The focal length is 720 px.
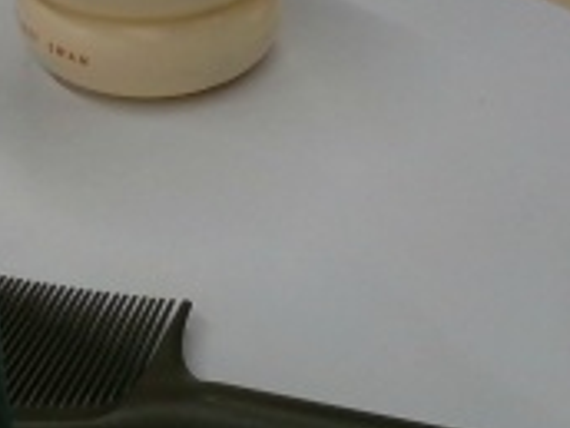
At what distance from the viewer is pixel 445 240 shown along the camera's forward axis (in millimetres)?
225

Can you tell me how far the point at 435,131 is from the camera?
268 millimetres

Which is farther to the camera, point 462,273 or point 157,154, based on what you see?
point 157,154

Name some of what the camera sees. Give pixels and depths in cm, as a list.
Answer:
- comb (140, 383): 16.9 cm

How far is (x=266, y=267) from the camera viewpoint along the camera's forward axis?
0.21m

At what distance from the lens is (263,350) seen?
0.19m

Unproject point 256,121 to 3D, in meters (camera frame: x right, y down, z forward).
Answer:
(-0.010, -0.034, 0.269)

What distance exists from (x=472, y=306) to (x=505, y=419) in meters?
0.04

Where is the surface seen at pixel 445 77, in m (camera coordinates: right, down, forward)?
(0.065, -0.054, 0.295)

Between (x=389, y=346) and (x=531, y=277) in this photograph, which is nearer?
(x=389, y=346)

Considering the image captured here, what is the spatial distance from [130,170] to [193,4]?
0.198 feet

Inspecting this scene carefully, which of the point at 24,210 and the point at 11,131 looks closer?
the point at 24,210

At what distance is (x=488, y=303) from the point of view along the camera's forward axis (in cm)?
20.6

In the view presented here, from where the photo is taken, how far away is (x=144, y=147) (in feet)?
0.84

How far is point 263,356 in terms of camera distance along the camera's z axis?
0.19 m

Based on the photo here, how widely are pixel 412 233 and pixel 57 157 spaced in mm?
123

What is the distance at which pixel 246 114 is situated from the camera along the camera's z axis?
272 millimetres

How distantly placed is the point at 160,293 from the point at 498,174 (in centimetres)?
12.4
